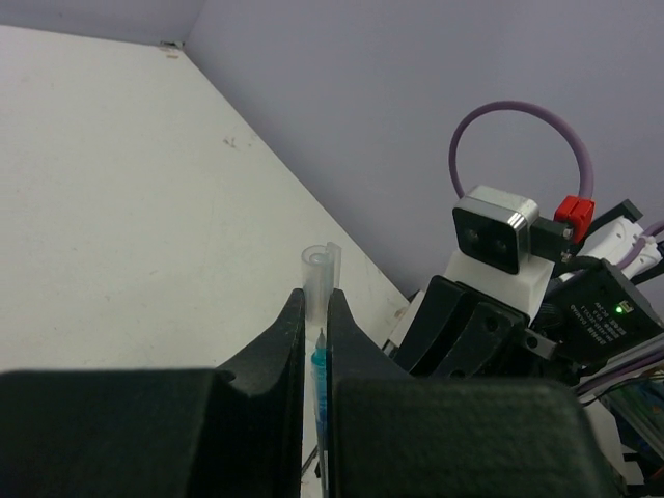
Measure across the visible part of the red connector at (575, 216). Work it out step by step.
Physical size ~ 1.9 cm
Opposite edges: (559, 207), (589, 225)
Size in pixels = sqrt((589 - 559)**2 + (225 - 207)**2) = 35 px
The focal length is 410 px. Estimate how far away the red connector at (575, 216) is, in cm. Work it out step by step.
Depth = focal length * physical size / size in pixels = 410 * 1.9 / 35 = 22.3 cm
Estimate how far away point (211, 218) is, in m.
0.58
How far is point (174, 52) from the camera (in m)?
0.81
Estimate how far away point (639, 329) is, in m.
0.24
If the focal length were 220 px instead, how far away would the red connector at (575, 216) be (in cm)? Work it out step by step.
Depth = focal length * physical size / size in pixels = 220 * 1.9 / 35 = 11.9 cm
